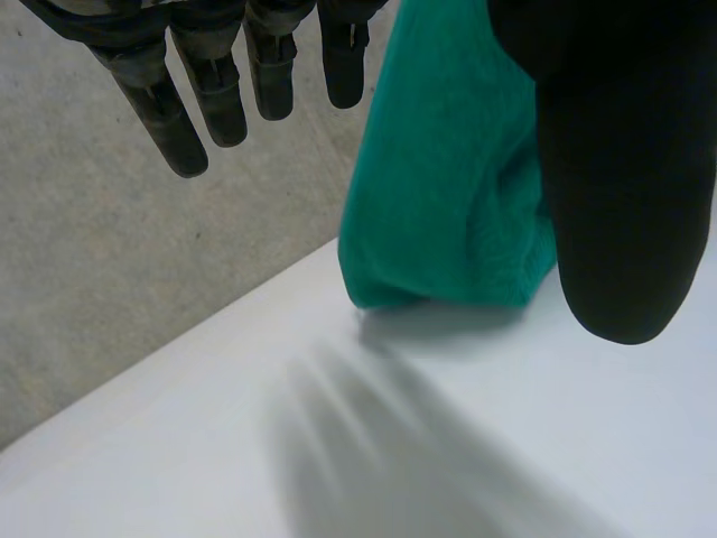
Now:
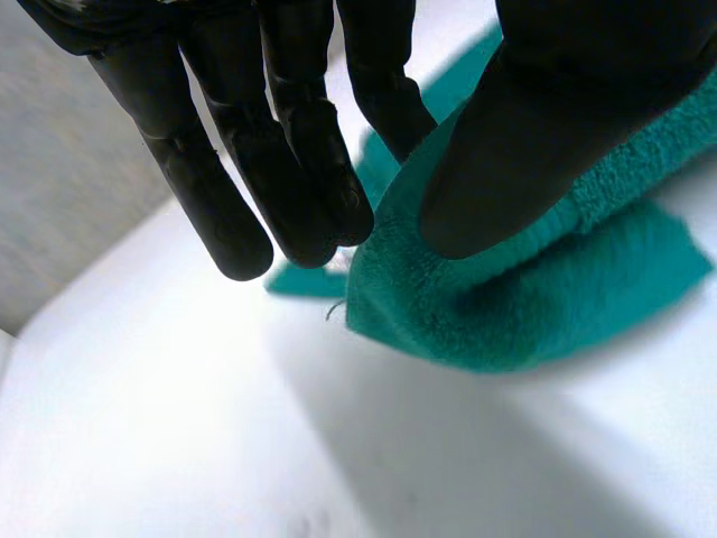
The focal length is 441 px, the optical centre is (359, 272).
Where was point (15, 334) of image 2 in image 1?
out of view
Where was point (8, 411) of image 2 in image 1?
out of view
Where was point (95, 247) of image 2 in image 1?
[102, 371]
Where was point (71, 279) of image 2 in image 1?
[65, 405]
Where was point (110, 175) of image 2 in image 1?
[136, 295]
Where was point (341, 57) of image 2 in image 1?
hidden
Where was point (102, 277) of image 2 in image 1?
[96, 410]
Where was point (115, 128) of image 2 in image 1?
[153, 248]
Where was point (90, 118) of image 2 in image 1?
[129, 235]
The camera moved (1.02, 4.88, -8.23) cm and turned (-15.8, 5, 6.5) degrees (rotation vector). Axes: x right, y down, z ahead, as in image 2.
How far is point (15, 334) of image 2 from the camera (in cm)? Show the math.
Match in image 1: out of view, so can't triangulate
Estimated depth ≈ 60.9 cm
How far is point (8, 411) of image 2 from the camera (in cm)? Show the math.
Match in image 1: out of view, so can't triangulate
Estimated depth ≈ 45.6 cm
